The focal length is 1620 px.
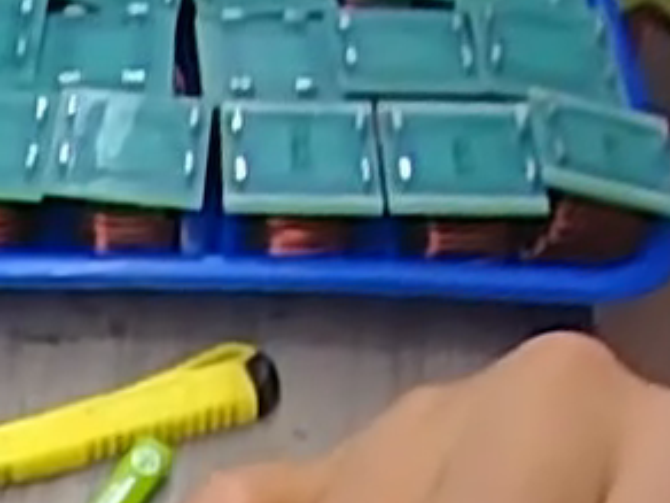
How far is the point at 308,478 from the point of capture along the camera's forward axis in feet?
0.654

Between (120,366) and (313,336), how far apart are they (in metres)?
0.060

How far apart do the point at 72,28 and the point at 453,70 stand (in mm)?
123

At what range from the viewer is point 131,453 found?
0.446 m

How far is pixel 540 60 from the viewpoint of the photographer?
1.723 ft

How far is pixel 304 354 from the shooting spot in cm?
49.7

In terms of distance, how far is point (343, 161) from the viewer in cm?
48.7

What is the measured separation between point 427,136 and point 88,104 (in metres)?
0.103

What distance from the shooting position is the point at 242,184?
0.477 metres

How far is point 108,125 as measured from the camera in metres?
0.484

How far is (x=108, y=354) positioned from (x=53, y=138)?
0.223 feet

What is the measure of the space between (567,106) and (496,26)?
0.043 meters

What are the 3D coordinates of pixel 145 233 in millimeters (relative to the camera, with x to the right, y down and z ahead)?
(-56, -5, 476)

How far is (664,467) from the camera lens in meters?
0.194

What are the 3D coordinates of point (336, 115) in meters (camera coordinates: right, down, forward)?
(0.000, -0.041, 0.498)

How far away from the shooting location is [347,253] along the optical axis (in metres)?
0.484

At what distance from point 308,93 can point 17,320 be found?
0.114 metres

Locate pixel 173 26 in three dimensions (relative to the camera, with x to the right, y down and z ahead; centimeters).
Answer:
(-5.3, -7.3, 52.7)
